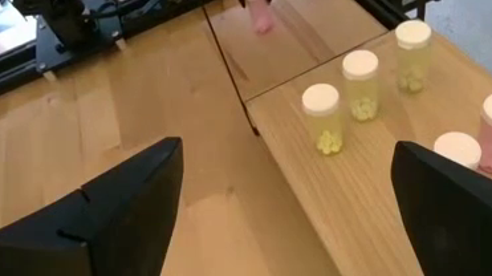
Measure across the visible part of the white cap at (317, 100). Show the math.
Actual span ≈ 2.6 cm
Endpoints: (303, 100), (338, 100)
Apparent span = 338 − 303 = 35 px
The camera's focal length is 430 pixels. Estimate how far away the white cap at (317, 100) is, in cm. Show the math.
Distance = focal length × actual span / apparent span = 430 × 2.6 / 35 = 31.9 cm
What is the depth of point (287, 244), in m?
0.356
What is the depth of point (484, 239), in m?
0.070
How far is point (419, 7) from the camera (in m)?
0.795
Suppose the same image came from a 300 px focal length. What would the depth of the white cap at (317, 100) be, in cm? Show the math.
Distance = focal length × actual span / apparent span = 300 × 2.6 / 35 = 22.3 cm
